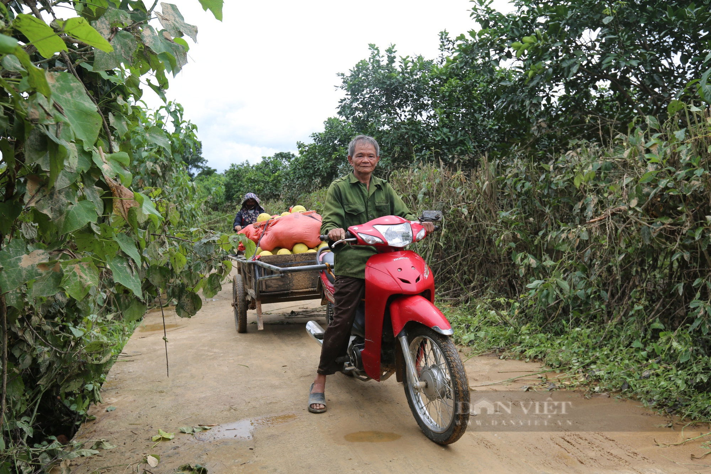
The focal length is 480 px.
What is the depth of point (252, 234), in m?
6.828
